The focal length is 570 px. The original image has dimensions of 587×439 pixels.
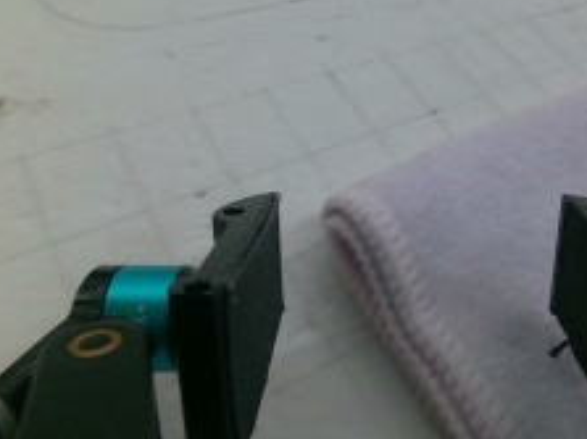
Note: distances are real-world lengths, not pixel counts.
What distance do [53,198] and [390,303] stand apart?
7.5 centimetres

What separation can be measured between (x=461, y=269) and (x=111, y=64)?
0.10 metres

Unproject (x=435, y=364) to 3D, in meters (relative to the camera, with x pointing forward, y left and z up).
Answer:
(0.103, -0.026, -0.027)

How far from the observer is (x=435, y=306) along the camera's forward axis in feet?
0.31

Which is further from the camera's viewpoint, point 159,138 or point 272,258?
point 159,138

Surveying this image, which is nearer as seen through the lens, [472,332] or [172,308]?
[172,308]

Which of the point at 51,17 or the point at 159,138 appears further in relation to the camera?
the point at 51,17

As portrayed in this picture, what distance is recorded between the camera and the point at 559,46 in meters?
0.18

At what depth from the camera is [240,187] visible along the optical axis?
0.439ft

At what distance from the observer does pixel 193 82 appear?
15.1 centimetres

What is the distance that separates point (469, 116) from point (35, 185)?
109 mm

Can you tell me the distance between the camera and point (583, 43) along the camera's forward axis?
182mm

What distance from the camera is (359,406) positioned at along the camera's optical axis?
108 mm

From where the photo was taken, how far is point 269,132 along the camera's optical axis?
0.14 metres

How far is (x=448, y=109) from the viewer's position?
6.16 inches

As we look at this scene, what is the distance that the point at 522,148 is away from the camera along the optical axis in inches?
5.18

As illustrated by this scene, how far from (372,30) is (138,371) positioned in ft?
0.45

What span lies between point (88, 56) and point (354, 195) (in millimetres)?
90

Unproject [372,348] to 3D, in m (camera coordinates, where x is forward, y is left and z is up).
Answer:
(0.114, -0.016, -0.026)

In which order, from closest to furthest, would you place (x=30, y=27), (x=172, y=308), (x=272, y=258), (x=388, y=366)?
(x=172, y=308) < (x=272, y=258) < (x=388, y=366) < (x=30, y=27)

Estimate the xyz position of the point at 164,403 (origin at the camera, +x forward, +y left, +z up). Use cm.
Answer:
(8.9, 1.9, -2.8)

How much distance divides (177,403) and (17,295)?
0.147 ft

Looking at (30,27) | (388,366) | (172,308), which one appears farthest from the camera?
(30,27)
